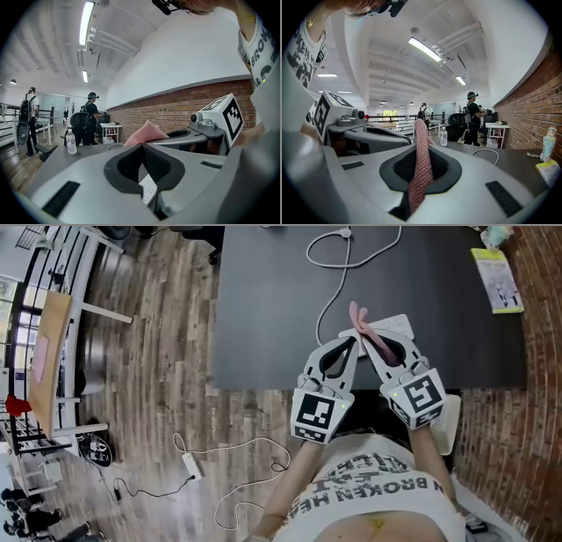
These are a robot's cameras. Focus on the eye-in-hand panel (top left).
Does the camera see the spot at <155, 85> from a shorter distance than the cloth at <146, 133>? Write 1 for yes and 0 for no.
0
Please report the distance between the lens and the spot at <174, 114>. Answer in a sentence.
The z-distance from the camera to the spot at <174, 114> is 32.1 inches.
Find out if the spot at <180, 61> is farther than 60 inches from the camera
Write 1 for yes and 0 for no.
0
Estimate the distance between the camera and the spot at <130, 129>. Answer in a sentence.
From the viewpoint of this photo, the spot at <130, 129> is 66.0 inches away.
